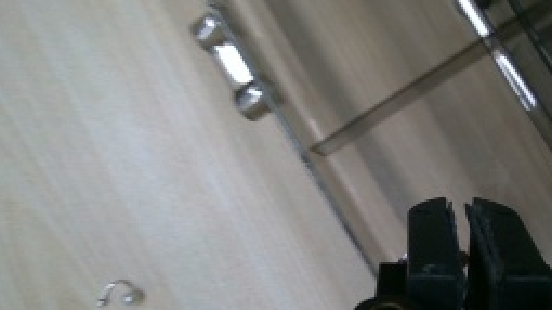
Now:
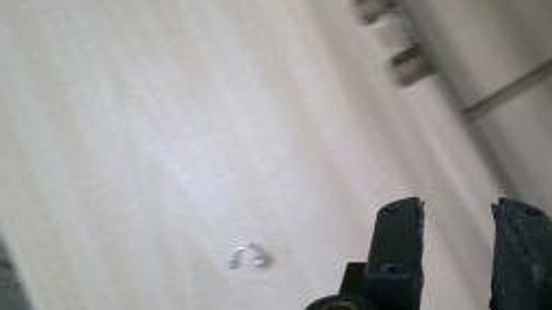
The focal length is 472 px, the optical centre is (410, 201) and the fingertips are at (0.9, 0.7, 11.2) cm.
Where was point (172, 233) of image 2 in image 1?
[34, 270]
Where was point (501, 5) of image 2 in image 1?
[375, 17]
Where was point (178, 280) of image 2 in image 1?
out of view
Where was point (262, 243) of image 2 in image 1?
[131, 279]
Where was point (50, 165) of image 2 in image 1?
out of view
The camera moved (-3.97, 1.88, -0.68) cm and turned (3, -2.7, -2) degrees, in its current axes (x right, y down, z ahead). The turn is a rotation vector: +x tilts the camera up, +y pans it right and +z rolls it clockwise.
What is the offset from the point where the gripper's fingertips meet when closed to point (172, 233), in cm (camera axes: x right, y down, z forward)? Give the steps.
Same point in image 1: (34, 270)
Lens distortion: small
With the camera's turn undone = (34, 270) rotated by (-3, 2.7, 2) degrees = (64, 280)
Shift in x = 64 - 172 = -108 px
Pixels from centre = 64 - 410 = -346 px
Depth = (focal length * move right - pixels from centre * move ahead) / shift = (472 * (-3.97) - (-346) * (-0.68)) / (-108) = (-1873.84 - 235.28) / (-108) = -2109.12 / (-108) = 19.5 cm
Right of the camera = (x - centre x) * depth / focal length = (172 - 410) * 19.5 / 472 = -9.8 cm
Down from the camera = (y - centre y) * depth / focal length = (233 - 201) * 19.5 / 472 = 1.3 cm
Offset = (right, down, depth) - fingertips = (-9.8, 1.3, 19.5) - (0.9, 0.7, 11.2) = (-10.7, 0.6, 8.3) cm
Between the fingers? no
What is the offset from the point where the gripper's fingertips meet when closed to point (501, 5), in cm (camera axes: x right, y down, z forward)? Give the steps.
Same point in image 1: (375, 17)
Lens distortion: small
With the camera's turn undone = (375, 17) rotated by (-3, 2.7, 2) degrees = (404, 45)
Shift in x = 404 - 501 = -97 px
Pixels from centre = 404 - 410 = -6 px
Depth = (focal length * move right - pixels from centre * move ahead) / shift = (472 * (-3.97) - (-6) * (-0.68)) / (-97) = (-1873.84 - 4.08) / (-97) = -1877.92 / (-97) = 19.4 cm
Right of the camera = (x - centre x) * depth / focal length = (501 - 410) * 19.4 / 472 = 3.7 cm
Down from the camera = (y - centre y) * depth / focal length = (5 - 201) * 19.4 / 472 = -8.1 cm
Offset = (right, down, depth) - fingertips = (3.7, -8.1, 19.4) - (0.9, 0.7, 11.2) = (2.8, -8.8, 8.2) cm
Between the fingers? no
